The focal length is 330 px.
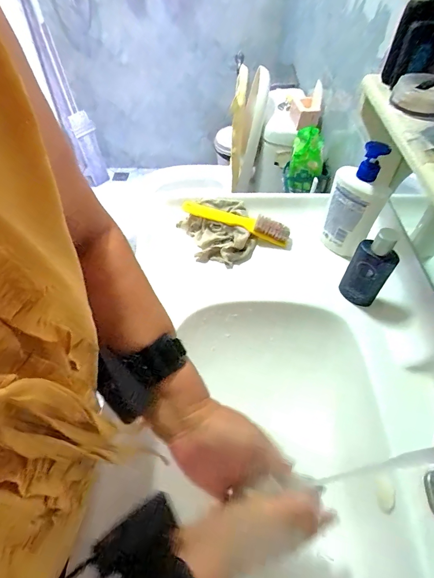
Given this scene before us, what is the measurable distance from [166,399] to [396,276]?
38.5 cm

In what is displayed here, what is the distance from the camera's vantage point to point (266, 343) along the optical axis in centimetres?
56.4

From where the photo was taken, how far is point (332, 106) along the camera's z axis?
1042 mm

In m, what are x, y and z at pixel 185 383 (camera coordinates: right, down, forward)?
(-0.031, 0.093, 0.328)

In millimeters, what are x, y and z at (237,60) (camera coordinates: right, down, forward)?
(103, -1123, 1630)

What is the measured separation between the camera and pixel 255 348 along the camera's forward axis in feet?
1.860

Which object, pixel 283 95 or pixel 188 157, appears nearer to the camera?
pixel 283 95

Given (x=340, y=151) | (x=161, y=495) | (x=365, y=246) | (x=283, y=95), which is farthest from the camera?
(x=283, y=95)

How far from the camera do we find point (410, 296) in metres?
0.499

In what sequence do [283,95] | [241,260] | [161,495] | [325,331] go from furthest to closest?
[283,95] > [241,260] > [325,331] > [161,495]

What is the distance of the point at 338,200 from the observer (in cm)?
54.8

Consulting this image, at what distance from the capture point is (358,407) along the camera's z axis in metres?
0.505

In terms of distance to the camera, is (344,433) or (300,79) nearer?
(344,433)

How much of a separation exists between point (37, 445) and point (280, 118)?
1278mm

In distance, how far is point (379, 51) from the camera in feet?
2.391

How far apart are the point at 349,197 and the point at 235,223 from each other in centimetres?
20.0

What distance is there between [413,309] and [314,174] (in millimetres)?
552

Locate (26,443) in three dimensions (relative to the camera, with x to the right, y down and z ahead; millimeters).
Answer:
(-100, 81, 174)

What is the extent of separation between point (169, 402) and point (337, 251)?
42.6 centimetres

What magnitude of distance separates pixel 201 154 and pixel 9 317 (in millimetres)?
2051

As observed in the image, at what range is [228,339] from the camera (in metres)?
0.568

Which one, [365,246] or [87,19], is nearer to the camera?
[365,246]

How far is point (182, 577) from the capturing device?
0.857ft
